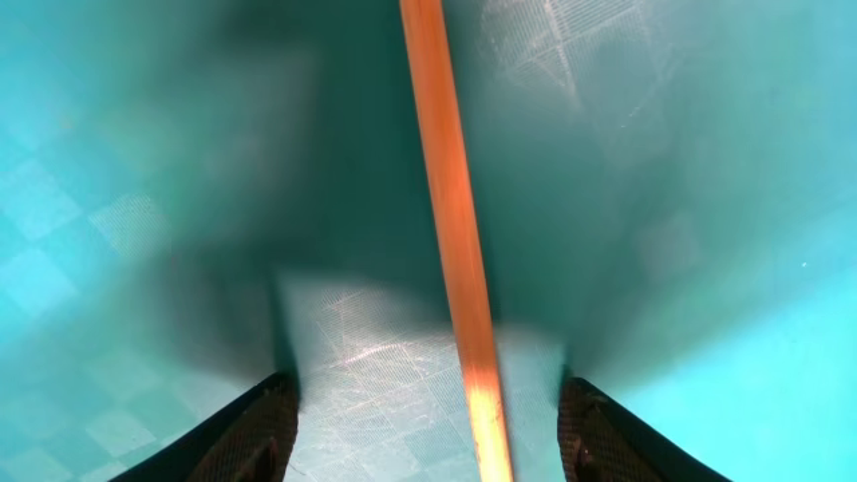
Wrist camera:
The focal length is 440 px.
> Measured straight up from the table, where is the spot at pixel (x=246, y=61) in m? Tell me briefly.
Its height is 0.000m.
